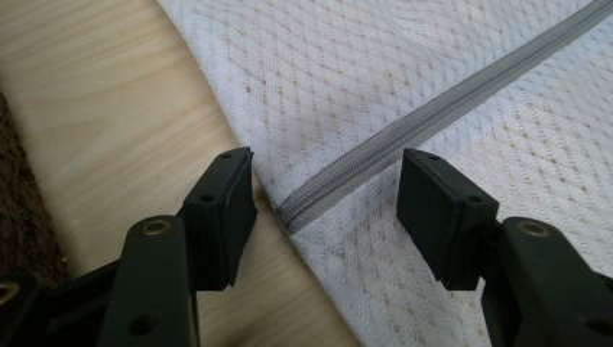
Determine whether the surface at (326, 328) is positioned farther from the camera than the surface at (534, 230).
Answer: Yes
How far back from the lens is the surface at (308, 52)? Use a full sentence.
Answer: In this image, the depth of the surface at (308, 52) is roughly 12.8 centimetres.
Would the surface at (286, 184) be more than 5 centimetres from the camera in this shot?
Answer: Yes
how far away is the surface at (278, 315) from the camera in this shot
Use a full sentence.
Answer: The estimated depth of the surface at (278, 315) from the camera is 9.5 centimetres.
How far is the surface at (236, 216) from me, looking through this camera? Use a full sentence.
Answer: The camera is separated from the surface at (236, 216) by 7.8 centimetres.
Compute the depth of the surface at (84, 269) in camera coordinates. Use a full sentence.
Answer: In this image, the depth of the surface at (84, 269) is roughly 9.7 centimetres.
How much distance lies between the surface at (286, 184) and the surface at (308, 52), point to point? Use a full sentence.
Answer: The segment joining the surface at (286, 184) and the surface at (308, 52) has a length of 6.2 centimetres.
Find the distance between the surface at (236, 216) and the surface at (326, 328). Use a full sentence.
Answer: The actual distance between the surface at (236, 216) and the surface at (326, 328) is close to 4.6 centimetres.
